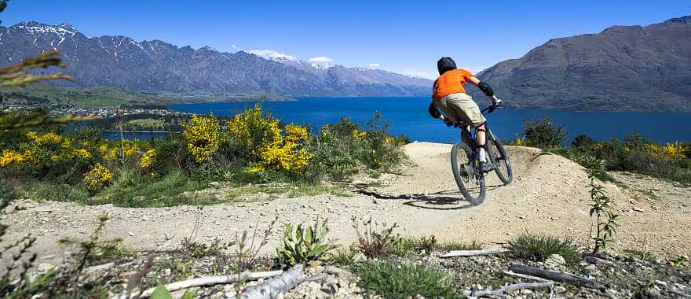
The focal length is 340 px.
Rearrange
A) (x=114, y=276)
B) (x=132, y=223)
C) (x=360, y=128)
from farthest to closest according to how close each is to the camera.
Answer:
(x=360, y=128) → (x=132, y=223) → (x=114, y=276)

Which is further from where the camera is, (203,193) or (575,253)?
(203,193)

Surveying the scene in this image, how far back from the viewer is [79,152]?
10.7m

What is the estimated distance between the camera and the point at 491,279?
3.49 meters

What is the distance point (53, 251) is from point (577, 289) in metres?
6.00

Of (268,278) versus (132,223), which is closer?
(268,278)

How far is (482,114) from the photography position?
23.6 feet

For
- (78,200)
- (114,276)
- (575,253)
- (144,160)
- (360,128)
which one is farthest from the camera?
(360,128)

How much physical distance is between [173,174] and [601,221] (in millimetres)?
10302

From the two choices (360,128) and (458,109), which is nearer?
(458,109)

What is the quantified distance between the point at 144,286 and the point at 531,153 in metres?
12.7

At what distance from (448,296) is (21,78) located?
308 centimetres

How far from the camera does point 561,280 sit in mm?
3357

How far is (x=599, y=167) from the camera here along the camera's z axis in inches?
398

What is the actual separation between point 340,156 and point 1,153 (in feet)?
33.7

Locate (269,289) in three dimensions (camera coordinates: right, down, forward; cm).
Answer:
(-61, 113, 278)

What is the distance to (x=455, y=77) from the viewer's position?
6.88 meters

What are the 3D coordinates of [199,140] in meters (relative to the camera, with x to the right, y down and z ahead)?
(-4.47, -0.28, 10.49)

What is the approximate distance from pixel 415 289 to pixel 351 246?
1318mm

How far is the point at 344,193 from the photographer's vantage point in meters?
8.62

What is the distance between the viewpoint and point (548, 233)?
230 inches

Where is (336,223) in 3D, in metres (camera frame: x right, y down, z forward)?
(-0.17, 1.35, 6.33)

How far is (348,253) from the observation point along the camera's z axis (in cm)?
427
